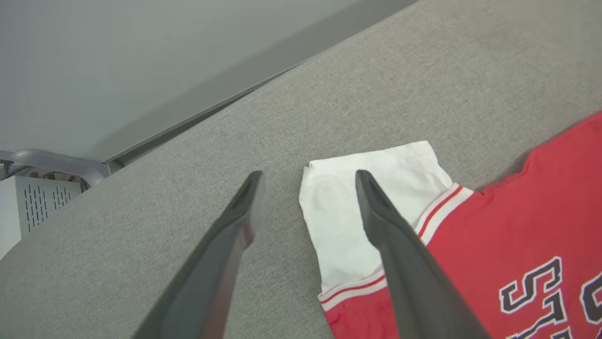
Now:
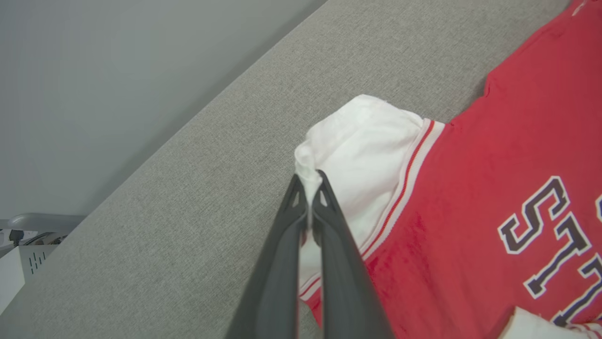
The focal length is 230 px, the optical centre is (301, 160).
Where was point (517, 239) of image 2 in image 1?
[512, 302]
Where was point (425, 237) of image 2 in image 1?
hidden
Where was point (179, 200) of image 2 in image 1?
[218, 195]
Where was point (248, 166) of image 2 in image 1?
[291, 179]
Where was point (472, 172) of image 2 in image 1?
[493, 237]
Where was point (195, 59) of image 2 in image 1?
[239, 33]
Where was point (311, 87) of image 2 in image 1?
[366, 115]
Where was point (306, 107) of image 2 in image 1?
[358, 134]
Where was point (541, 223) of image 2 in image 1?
[534, 293]
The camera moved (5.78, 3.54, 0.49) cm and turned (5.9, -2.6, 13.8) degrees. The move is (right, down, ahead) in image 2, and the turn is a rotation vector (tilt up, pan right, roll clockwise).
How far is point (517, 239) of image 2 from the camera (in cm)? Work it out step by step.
Same point in image 1: (512, 302)
Lens distortion: too large to triangulate
Estimated depth ≈ 16.3 cm
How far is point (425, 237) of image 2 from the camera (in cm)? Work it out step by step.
Same point in image 1: hidden, so can't triangulate
Estimated depth ≈ 17.1 cm
